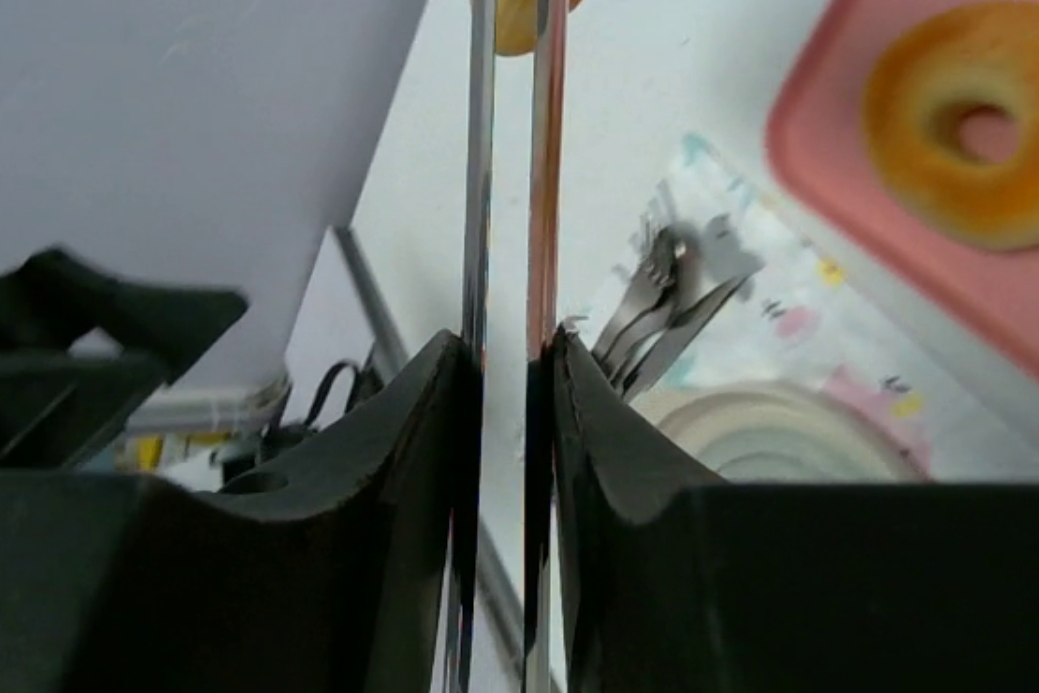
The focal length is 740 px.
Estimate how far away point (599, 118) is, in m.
0.48
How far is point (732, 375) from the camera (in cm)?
37.5
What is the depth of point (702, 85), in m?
0.41
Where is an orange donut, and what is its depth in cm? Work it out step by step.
Position in the image: (1017, 57)
Edge pixels: (1001, 2), (1001, 250)
Size in the image = 250 - 2 = 248 px
Physical size ~ 8.5 cm
Distance = focal length * physical size / size in the image = 740 * 8.5 / 248 = 25.4 cm
